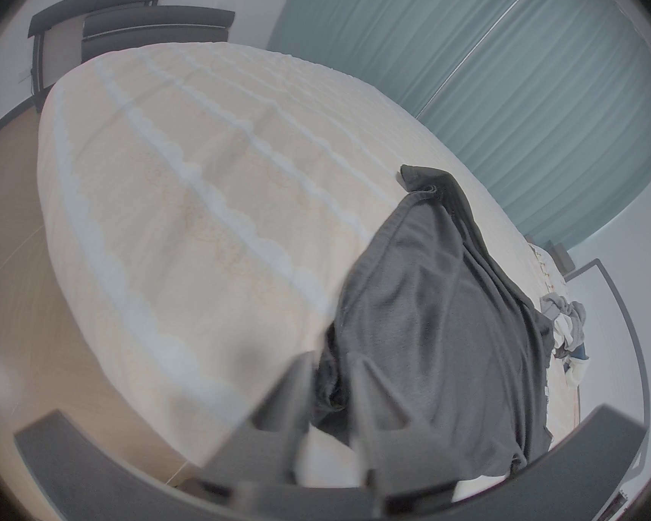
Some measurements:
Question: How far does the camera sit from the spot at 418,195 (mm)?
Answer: 232 mm

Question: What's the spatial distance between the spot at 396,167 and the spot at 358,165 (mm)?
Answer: 94 mm

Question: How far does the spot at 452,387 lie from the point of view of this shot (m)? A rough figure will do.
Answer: 0.12 m

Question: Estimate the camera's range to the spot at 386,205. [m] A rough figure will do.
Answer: 0.20 m

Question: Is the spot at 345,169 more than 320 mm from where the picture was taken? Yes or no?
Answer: no

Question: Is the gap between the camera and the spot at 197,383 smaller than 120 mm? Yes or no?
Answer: yes

